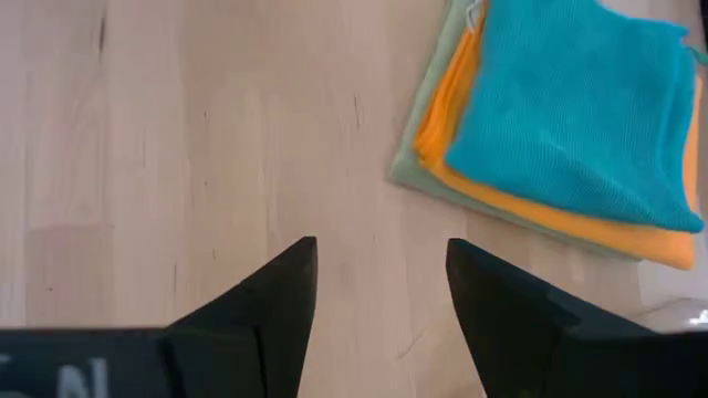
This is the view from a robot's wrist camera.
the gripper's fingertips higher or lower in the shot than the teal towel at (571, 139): Lower.
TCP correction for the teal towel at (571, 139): 4.8in to the right and 0.5in up.
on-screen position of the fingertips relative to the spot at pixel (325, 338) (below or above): Above.
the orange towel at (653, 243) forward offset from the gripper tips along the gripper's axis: 4.4in.
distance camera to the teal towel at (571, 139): 8.6in.
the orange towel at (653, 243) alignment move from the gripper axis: 7.2in to the right and 2.1in down.
